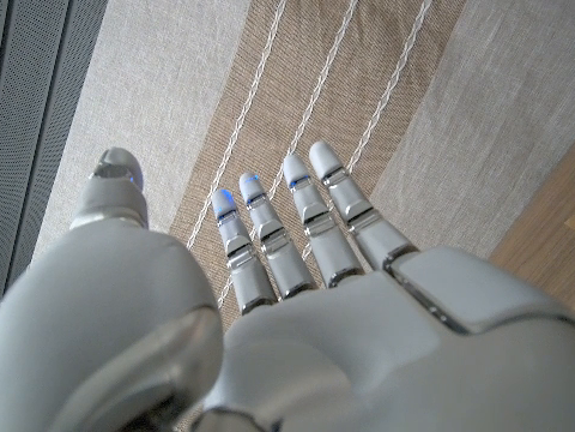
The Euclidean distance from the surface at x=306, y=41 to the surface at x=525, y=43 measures 0.326m.
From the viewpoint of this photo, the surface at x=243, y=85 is 0.485m away.
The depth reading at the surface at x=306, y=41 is 0.457m.
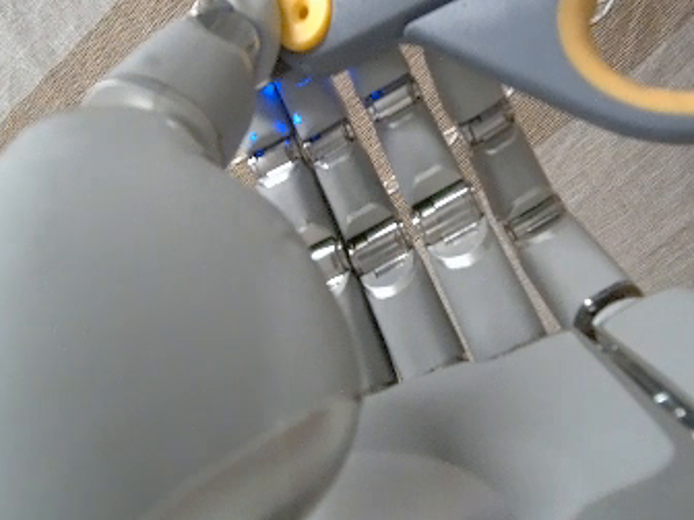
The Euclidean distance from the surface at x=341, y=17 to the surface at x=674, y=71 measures 0.383m.
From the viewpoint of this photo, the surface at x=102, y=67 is 0.431m away.
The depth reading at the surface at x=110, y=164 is 0.056m.
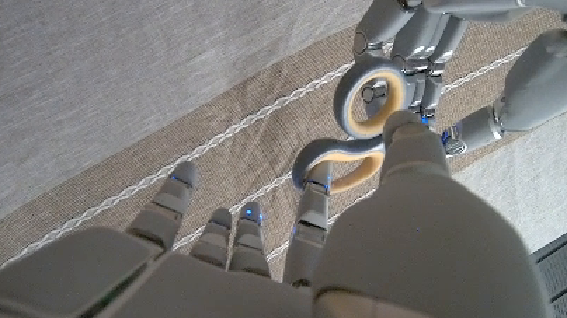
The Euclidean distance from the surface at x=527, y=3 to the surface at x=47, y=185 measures 0.556m.
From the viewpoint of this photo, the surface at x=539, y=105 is 0.180m away.
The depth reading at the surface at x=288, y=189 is 0.552m.
